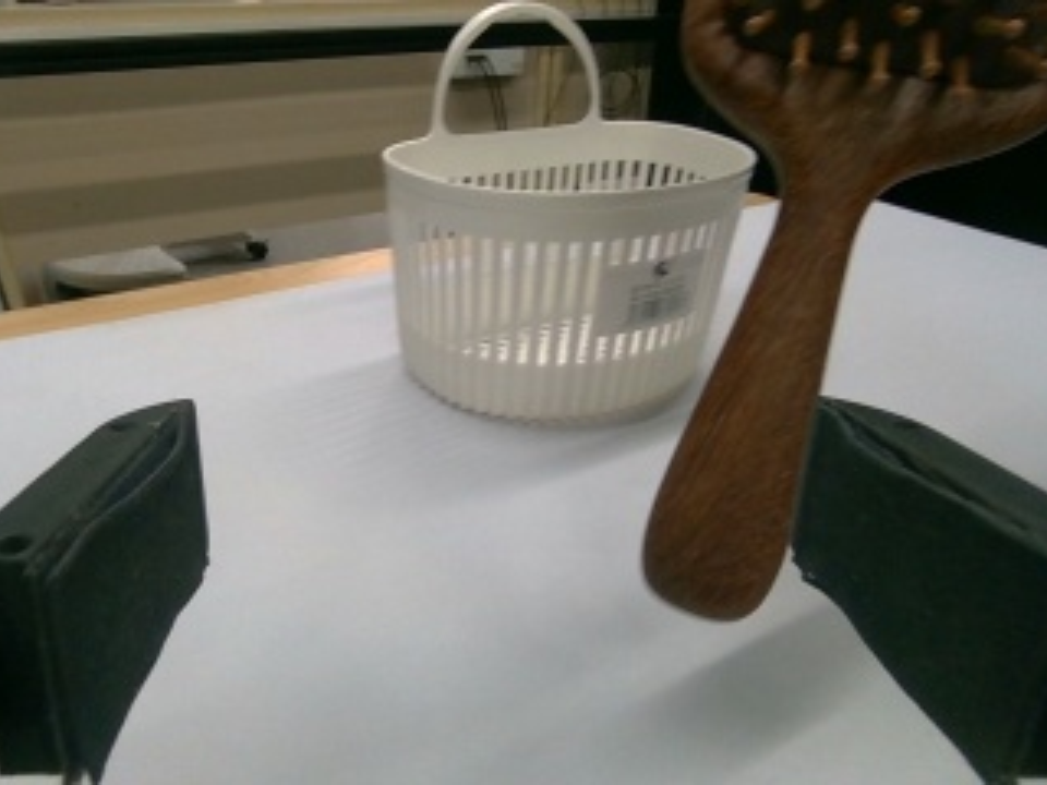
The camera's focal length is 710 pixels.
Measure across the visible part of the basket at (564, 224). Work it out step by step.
Real size ≈ 14.1 cm
Edges: (388, 175), (722, 266)
Size in the image = sqrt((722 - 388)^2 + (266 - 175)^2) = 346 px
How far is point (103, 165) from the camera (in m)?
1.274
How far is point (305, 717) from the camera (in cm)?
18.6
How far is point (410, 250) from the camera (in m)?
0.296
